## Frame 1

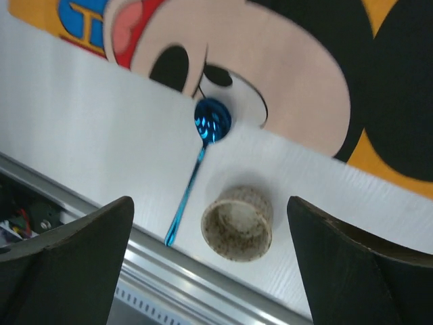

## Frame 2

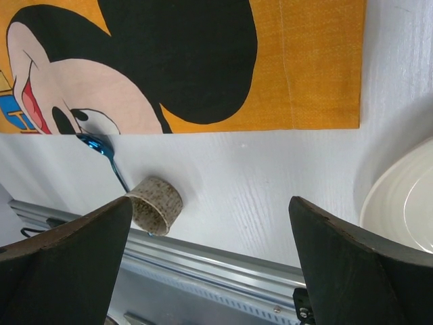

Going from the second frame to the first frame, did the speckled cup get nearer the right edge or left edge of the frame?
Right edge.
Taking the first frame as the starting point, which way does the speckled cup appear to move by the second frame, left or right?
Left.
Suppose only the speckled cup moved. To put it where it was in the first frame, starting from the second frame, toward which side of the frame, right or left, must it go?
Right.
